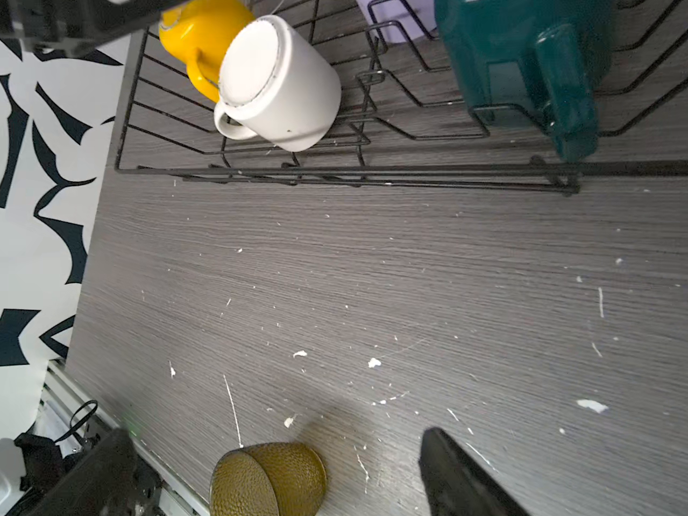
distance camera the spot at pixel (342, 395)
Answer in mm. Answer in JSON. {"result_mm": 321}
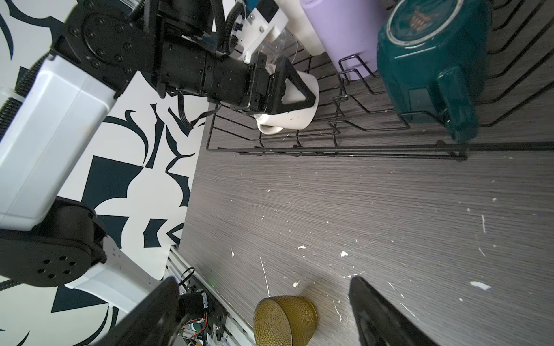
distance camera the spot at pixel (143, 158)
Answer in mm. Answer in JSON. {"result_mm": 649}
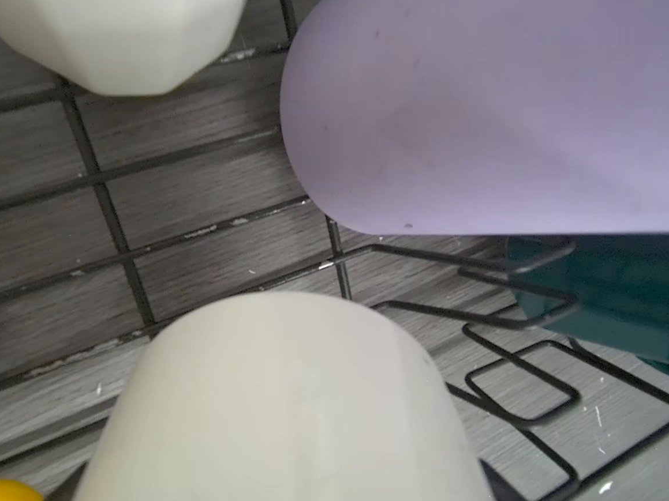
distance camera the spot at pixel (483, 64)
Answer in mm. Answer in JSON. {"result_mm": 73}
